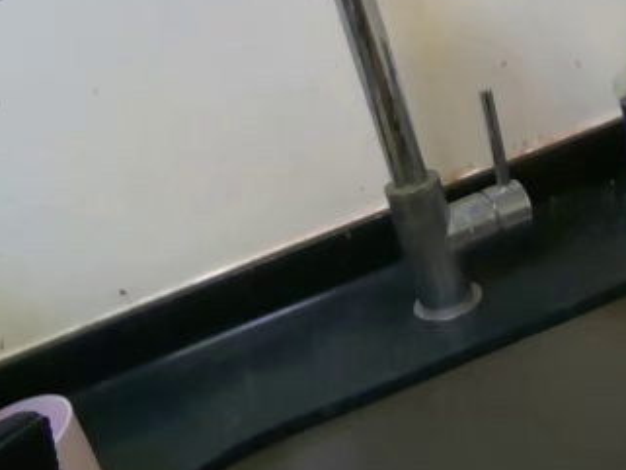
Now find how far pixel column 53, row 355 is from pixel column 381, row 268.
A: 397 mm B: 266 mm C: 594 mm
B
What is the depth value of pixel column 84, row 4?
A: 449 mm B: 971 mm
A
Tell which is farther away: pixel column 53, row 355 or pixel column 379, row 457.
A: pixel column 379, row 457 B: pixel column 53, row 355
B
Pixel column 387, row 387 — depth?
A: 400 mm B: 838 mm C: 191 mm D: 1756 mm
A
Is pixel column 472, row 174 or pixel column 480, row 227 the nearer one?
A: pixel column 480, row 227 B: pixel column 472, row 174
A
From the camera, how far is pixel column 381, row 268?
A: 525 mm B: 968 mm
A
